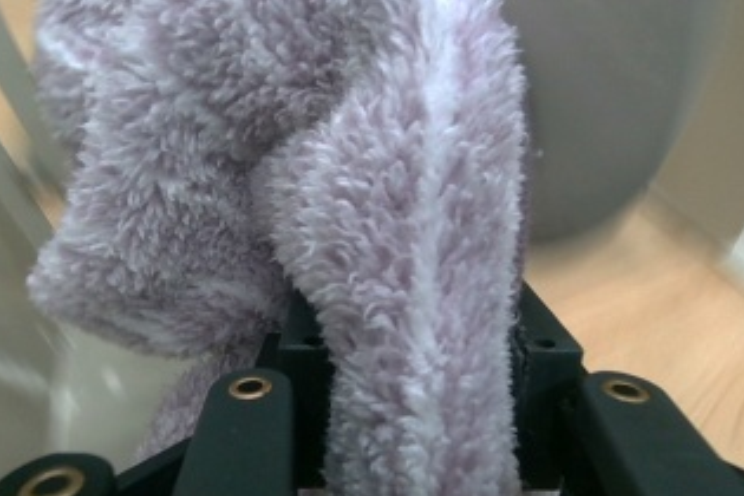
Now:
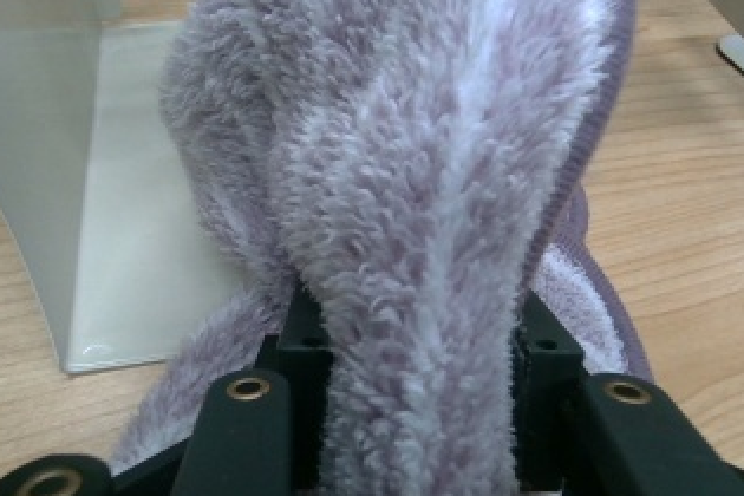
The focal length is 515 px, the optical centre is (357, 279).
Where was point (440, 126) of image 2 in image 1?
moved
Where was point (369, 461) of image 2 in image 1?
moved
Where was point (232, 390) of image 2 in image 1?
on the gripper
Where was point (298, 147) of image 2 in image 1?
moved
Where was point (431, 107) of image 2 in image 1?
moved
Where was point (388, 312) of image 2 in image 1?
moved
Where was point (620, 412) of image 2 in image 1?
on the gripper
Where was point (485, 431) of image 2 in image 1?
moved
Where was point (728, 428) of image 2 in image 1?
out of view
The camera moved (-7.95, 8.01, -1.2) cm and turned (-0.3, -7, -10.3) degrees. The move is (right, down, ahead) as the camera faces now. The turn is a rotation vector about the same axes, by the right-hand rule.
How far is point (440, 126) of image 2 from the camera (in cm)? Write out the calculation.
Match in image 1: it moved, so can't triangulate
Estimated depth ≈ 7.0 cm
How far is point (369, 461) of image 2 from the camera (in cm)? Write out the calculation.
Match in image 1: it moved, so can't triangulate
Estimated depth ≈ 7.0 cm
